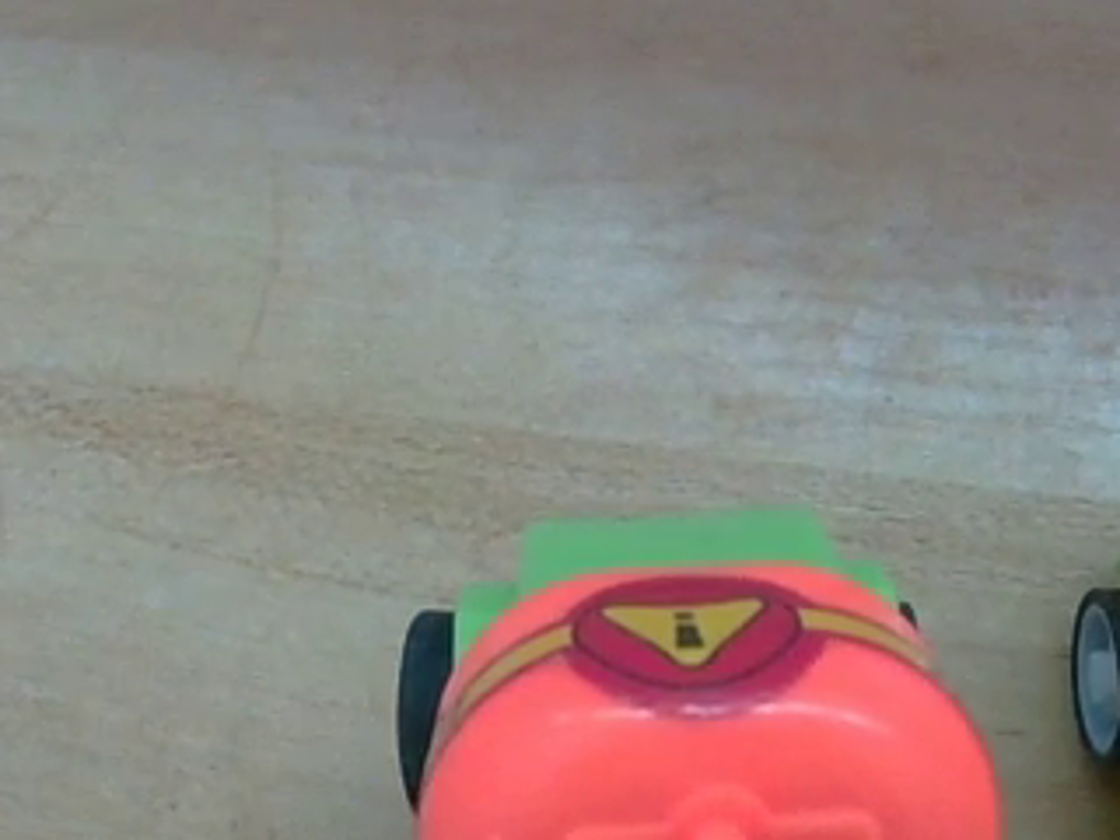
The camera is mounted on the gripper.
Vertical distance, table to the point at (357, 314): 0.0 centimetres
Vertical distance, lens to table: 10.5 centimetres
